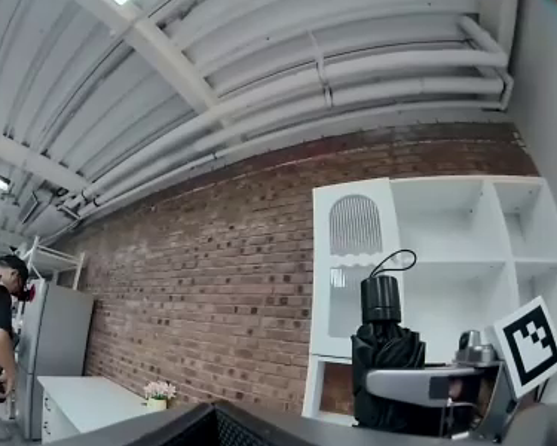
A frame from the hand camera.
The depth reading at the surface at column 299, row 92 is 1.41m.
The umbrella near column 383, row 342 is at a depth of 0.21m.
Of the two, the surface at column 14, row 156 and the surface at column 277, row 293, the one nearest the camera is the surface at column 277, row 293.
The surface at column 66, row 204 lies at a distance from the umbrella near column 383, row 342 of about 3.07m.
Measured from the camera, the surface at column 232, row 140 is 1.55m away.
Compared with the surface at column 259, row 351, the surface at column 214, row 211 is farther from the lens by 0.51m.
